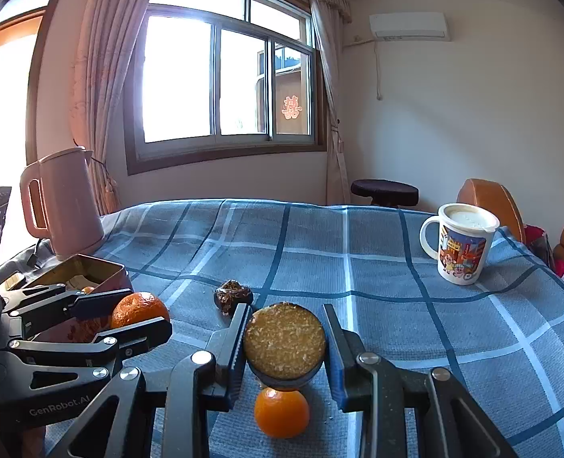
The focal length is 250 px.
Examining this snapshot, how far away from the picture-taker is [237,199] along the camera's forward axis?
47.7 cm

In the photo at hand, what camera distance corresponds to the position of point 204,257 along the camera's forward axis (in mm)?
361

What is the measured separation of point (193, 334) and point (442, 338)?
0.257m

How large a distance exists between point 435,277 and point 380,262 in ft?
0.298

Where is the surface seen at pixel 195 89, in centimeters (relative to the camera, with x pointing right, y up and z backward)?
(-54.9, 90.3, -131.9)

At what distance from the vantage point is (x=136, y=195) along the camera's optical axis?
1122 millimetres

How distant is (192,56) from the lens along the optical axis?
3.988ft

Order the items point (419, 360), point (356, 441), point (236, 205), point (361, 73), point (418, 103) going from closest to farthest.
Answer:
1. point (356, 441)
2. point (419, 360)
3. point (236, 205)
4. point (418, 103)
5. point (361, 73)

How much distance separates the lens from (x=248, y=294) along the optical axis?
0.843ft

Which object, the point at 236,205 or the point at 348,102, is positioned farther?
the point at 348,102

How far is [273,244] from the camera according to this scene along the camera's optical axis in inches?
15.56

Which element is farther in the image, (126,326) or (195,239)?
(195,239)

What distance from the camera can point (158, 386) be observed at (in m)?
0.061

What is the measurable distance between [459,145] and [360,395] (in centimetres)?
244.6

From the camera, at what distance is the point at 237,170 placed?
5.288 feet

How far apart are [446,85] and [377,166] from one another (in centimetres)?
115.6

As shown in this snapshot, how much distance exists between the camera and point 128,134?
1.007 m

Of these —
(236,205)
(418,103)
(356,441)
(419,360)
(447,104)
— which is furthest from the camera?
(418,103)

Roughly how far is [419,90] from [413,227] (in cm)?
222.7

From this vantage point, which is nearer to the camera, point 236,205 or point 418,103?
point 236,205

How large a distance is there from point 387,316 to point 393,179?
234.7 cm

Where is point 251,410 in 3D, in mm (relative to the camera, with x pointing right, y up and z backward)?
(-23, -132, -143)

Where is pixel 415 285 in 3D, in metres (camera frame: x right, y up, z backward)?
(0.181, -0.074, -0.292)
